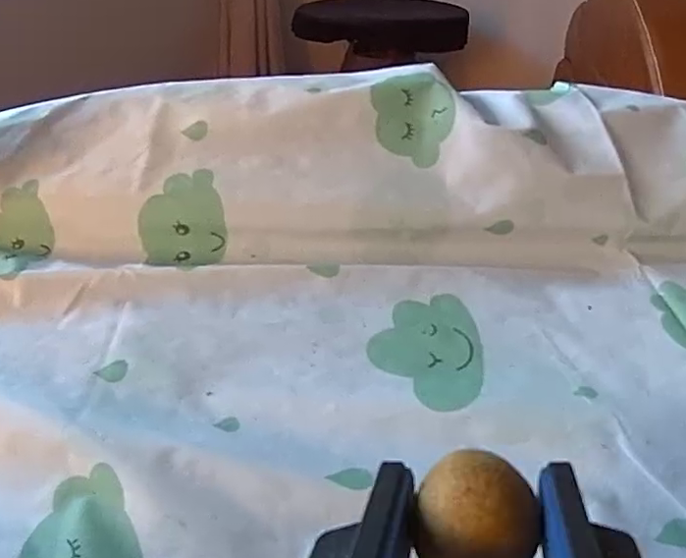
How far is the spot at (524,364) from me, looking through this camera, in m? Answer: 0.216
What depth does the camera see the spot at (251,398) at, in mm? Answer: 207
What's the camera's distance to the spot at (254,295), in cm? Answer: 25.4
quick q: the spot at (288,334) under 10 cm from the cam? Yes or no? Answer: No
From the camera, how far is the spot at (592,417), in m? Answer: 0.190
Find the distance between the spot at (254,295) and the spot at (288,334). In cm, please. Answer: 2.9
